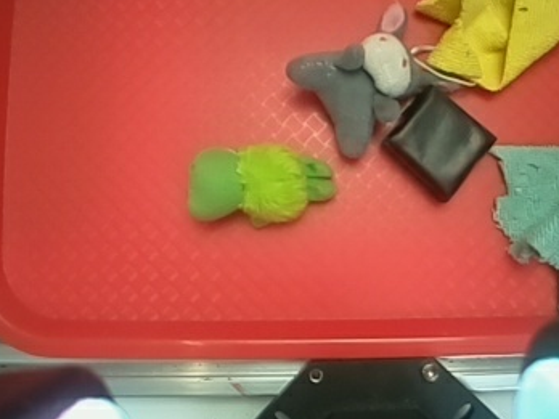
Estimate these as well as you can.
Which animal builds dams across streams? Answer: The beaver
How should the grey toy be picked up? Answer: Gently, by its soft body
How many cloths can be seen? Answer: Two cloths
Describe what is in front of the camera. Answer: A red tray holds a green toy with a fuzzy middle, a soft grey animal toy and a black block. A yellow cloth and a teal cloth lie near the right side, and parts of the gripper show along the bottom.
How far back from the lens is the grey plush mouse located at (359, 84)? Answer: 27.2 centimetres.
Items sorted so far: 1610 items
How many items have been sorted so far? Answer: So far, 1610 items have been sorted.
